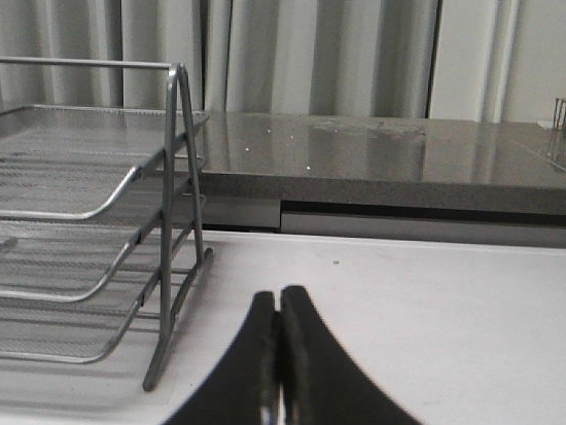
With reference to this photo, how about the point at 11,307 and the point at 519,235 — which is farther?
the point at 519,235

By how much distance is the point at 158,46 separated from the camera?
1.24 metres

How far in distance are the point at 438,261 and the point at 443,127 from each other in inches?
21.03

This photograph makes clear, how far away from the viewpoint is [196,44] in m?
1.21

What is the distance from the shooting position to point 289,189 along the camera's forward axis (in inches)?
28.77

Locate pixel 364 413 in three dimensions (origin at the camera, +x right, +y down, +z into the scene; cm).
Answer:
(1.1, 2.6, 6.8)

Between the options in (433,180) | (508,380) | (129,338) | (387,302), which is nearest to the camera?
(508,380)

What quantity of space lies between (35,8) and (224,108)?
53.1 cm

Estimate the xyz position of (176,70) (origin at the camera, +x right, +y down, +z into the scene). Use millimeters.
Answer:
(-99, -132, 462)

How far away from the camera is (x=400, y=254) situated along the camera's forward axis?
0.70 m

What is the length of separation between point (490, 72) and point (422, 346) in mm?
871

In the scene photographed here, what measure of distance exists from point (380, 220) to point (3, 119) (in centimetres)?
51.2

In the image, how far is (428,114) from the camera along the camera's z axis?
1225mm

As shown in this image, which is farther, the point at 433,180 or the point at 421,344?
the point at 433,180

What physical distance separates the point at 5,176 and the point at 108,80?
0.82m

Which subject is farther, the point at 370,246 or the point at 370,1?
the point at 370,1

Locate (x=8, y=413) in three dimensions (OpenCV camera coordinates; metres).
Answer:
(-0.220, 0.160, 0.414)

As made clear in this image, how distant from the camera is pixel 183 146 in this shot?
20.70 inches

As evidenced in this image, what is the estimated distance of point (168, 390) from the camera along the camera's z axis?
441 mm

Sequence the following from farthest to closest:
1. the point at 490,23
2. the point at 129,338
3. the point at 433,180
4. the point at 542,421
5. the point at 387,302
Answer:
the point at 490,23 → the point at 433,180 → the point at 387,302 → the point at 129,338 → the point at 542,421

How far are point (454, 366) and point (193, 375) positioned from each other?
9.44 inches

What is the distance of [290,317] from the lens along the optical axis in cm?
9.9

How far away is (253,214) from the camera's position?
751mm
